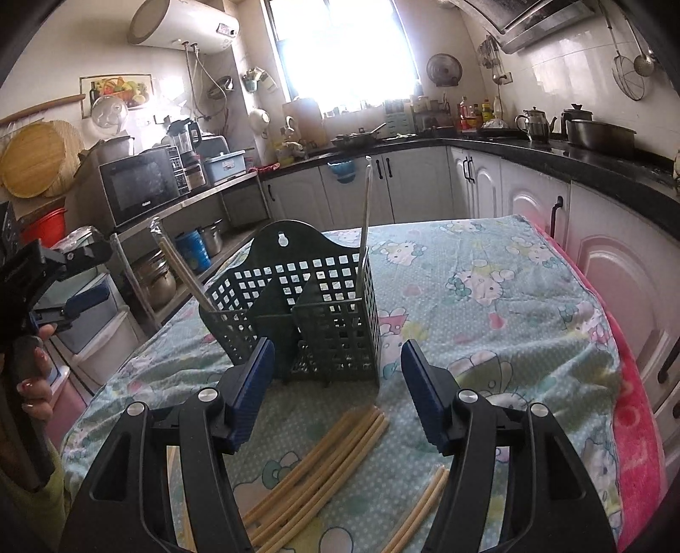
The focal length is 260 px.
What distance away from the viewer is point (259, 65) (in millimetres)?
1639

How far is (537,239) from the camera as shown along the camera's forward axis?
416 millimetres

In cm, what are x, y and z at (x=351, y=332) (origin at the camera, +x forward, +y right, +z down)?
(22.7, 1.2, 4.6)

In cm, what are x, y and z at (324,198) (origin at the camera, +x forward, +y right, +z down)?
(168.1, -8.9, -54.7)

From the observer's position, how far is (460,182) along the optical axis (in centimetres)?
127.9

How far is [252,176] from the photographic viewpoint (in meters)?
1.58

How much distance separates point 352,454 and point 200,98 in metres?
2.26

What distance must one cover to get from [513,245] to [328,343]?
416 mm

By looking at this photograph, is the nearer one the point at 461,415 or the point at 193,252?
the point at 461,415

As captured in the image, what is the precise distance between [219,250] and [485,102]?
2.09 meters

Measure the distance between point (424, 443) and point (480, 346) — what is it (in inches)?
5.08

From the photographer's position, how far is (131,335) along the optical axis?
74.7 centimetres

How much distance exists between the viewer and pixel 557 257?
1.125 feet

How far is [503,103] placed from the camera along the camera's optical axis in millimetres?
1246

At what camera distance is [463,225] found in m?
0.55

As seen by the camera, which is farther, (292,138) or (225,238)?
(292,138)

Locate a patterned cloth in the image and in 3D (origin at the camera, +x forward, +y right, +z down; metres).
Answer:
(489, 298), at (0.319, 0.210, 0.025)

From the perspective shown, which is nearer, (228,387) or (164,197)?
(228,387)

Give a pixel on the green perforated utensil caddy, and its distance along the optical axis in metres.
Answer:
(293, 314), 0.225 metres
